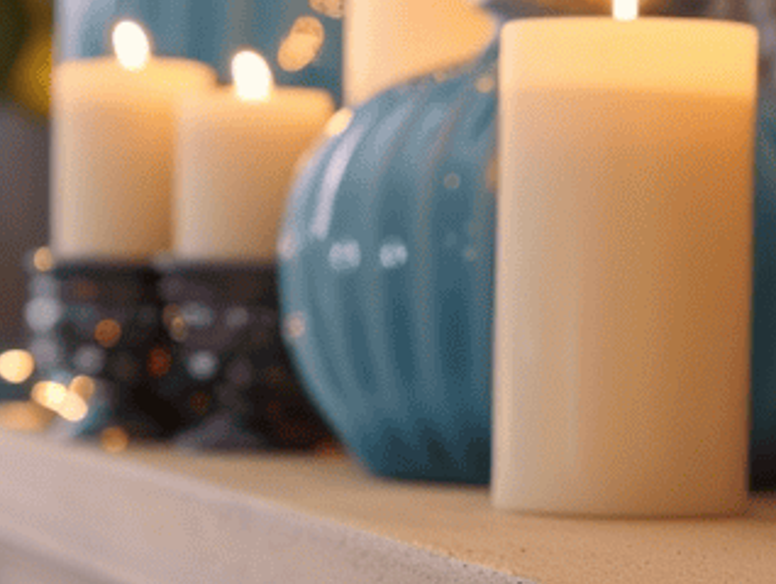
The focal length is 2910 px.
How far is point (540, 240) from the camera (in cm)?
80.3
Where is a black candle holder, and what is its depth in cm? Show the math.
Position in the image: (235, 357)
Edges: (198, 262), (267, 445)
Size in the image = √((267 − 198)² + (445 − 262)²) = 196 px
Real size ≈ 7.1 cm
Depth = focal length × real size / size in the image = 2910 × 7.1 / 196 = 105.4 cm
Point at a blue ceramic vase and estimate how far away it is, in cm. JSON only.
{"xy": [438, 270], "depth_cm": 91.4}
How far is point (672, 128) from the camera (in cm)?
80.2
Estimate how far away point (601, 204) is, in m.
0.796
